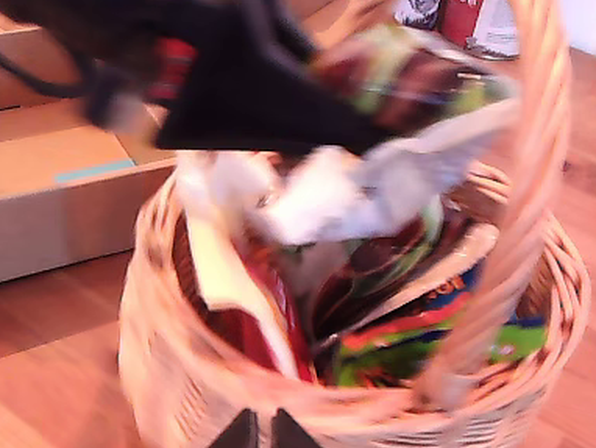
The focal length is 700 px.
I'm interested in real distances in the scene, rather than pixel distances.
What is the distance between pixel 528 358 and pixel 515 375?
0.036ft

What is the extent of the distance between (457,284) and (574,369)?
0.173 metres

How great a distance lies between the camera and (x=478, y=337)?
0.811ft

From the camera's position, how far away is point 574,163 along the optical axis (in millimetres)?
615

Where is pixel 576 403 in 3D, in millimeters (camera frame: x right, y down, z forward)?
(165, 107, 425)

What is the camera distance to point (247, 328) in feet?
0.902

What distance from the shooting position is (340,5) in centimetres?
68.1

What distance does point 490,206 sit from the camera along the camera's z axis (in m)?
0.372

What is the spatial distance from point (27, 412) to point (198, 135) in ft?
0.721

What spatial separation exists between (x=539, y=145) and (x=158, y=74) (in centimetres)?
12.0

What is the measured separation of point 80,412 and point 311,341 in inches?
5.61

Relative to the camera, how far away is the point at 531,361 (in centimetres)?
29.6

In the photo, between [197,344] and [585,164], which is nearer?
[197,344]

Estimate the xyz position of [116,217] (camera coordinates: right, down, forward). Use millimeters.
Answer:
(-117, -4, 451)

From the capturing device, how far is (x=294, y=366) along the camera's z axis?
0.926 ft

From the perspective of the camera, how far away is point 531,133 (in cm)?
22.2

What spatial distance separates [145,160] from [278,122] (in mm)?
294

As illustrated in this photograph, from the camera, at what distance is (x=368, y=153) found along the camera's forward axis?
0.862 feet

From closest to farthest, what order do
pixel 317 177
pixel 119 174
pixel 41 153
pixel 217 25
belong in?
pixel 217 25, pixel 317 177, pixel 119 174, pixel 41 153

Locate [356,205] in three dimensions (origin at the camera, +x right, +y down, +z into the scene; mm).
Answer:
(22, -7, 273)

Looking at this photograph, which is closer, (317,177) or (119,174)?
(317,177)

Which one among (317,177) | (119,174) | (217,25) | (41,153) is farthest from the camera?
(41,153)

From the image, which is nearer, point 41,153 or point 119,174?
point 119,174
